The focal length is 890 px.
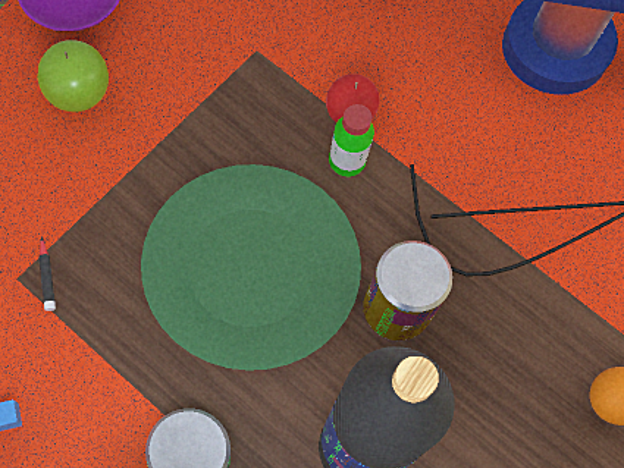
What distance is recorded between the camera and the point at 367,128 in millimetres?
954

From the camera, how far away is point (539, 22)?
1.06 meters

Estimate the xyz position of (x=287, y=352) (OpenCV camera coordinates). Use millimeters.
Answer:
(-27, 126, 932)

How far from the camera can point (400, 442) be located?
0.67m

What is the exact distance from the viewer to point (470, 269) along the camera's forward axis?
1.00 metres

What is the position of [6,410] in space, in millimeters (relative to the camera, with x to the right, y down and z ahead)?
(-311, 179, 875)

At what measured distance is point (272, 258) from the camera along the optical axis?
0.98 metres

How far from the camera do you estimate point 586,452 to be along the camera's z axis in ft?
3.05

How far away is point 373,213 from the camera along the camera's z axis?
101.7 centimetres

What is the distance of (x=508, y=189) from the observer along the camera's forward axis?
1041 mm

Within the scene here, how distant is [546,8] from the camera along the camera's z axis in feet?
3.40
